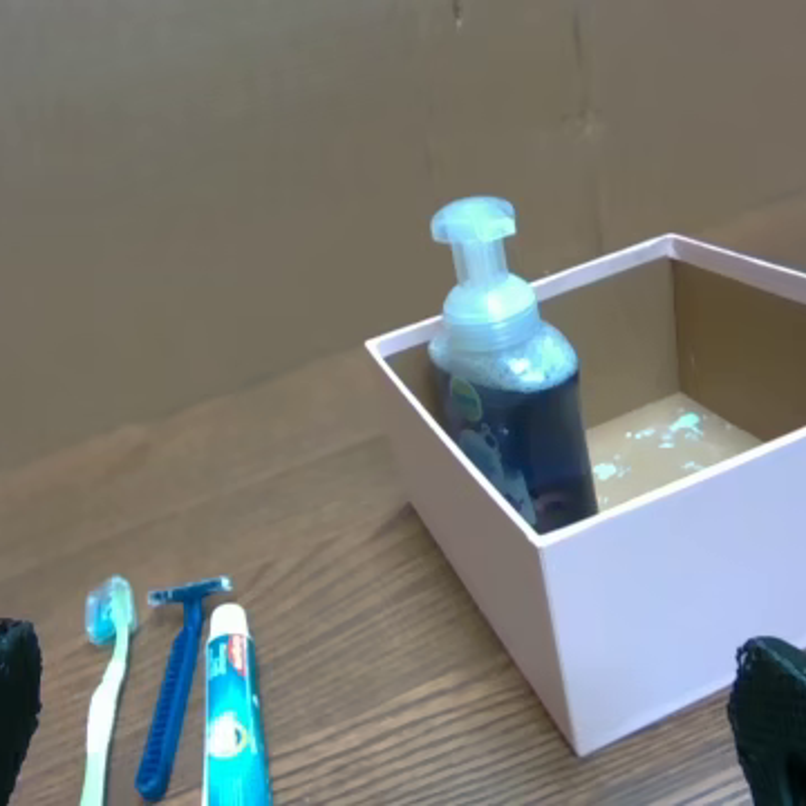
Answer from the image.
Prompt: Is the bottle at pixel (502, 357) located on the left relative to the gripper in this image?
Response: No

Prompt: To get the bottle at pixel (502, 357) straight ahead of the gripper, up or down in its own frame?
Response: Down

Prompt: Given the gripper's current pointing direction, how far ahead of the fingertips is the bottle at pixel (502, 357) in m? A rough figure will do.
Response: About 0.20 m

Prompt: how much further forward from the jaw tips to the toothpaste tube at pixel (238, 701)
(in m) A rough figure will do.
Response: About 0.14 m

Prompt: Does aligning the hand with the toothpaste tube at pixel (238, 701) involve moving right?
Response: No

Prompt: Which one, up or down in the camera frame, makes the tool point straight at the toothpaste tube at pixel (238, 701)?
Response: Down

